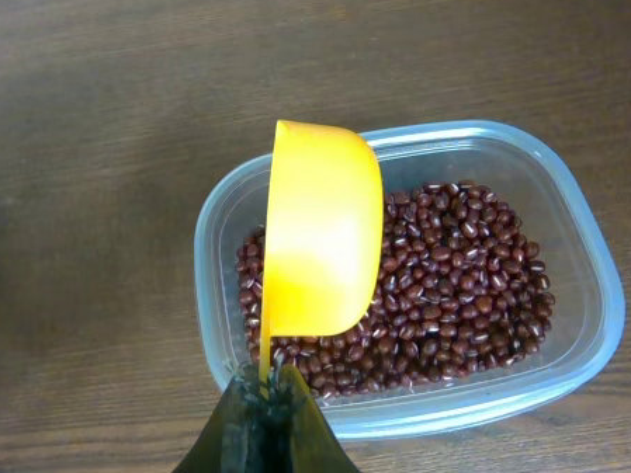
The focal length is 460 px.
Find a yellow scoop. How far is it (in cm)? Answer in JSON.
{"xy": [323, 215], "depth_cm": 10.9}
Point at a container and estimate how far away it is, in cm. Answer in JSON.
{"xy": [479, 150], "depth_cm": 20.3}
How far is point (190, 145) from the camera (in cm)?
29.5
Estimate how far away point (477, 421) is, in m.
0.161
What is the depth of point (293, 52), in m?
0.318
